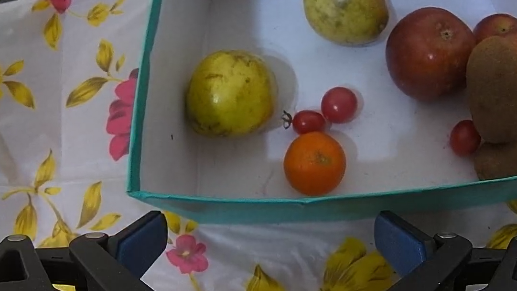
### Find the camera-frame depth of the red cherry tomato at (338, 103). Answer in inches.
Its depth is about 9.9 inches.

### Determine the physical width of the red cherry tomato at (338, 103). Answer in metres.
That'd be about 0.027 metres.

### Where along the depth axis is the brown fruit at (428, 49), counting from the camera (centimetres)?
Looks like 22.6 centimetres.

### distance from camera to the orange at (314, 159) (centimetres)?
Somewhere near 22.3 centimetres.

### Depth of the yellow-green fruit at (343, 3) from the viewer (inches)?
About 9.6 inches from the camera.

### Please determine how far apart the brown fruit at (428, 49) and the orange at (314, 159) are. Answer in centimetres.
I'd say 11.1 centimetres.

